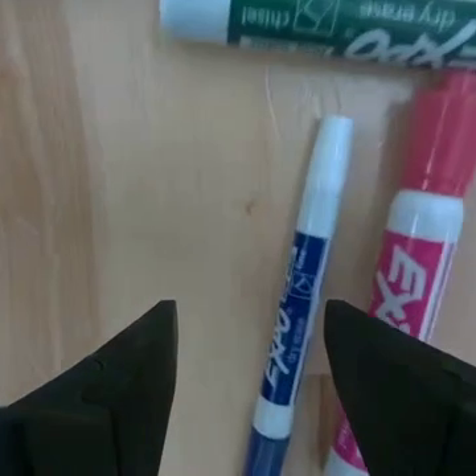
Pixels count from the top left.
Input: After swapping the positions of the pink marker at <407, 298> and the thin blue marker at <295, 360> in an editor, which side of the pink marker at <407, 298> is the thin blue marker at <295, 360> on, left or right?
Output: right
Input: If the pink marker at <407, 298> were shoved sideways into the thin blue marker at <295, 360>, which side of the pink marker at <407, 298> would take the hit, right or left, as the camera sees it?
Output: left
